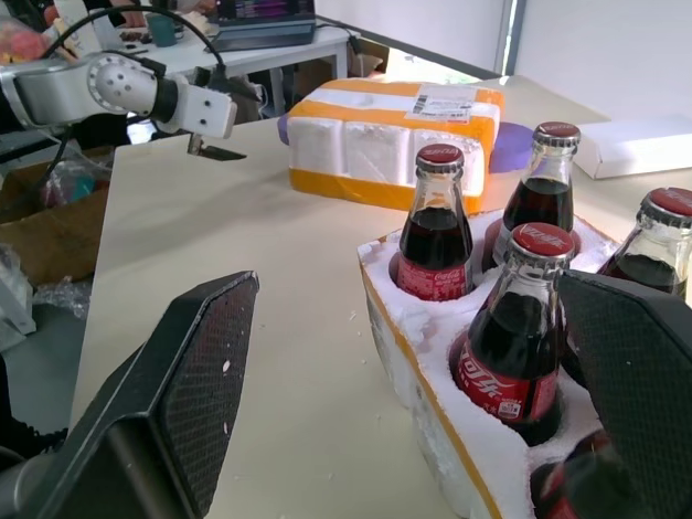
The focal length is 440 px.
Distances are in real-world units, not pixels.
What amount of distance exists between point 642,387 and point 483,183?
457 mm

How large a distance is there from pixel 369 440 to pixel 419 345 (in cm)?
9.8

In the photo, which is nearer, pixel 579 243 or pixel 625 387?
pixel 625 387

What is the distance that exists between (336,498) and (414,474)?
0.175 ft

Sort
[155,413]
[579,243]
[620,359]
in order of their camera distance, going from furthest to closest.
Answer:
[579,243]
[620,359]
[155,413]

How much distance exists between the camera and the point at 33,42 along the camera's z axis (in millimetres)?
1184

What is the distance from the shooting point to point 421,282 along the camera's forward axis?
0.285 metres

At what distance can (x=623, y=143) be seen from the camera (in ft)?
1.742

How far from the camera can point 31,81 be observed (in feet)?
1.247

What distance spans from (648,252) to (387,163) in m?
0.319

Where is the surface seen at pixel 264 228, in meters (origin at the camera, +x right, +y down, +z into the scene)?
(-0.097, -0.038, 0.521)

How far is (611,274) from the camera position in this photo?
234 millimetres

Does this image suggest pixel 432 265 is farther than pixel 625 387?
Yes

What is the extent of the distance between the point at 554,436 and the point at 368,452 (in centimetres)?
12.4

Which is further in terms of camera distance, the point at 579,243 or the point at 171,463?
the point at 579,243

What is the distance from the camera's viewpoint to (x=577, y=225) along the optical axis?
318 mm

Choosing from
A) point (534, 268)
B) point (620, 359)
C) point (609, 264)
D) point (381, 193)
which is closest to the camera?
point (620, 359)

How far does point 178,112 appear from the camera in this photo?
1.477ft

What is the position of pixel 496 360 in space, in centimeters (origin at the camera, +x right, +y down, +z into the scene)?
(7.4, 5.0, 21.4)

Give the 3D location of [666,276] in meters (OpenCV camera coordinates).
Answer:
(0.162, 0.009, 0.219)

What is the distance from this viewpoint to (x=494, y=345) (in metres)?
0.213

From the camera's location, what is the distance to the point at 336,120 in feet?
1.635

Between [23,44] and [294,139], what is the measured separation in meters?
1.131
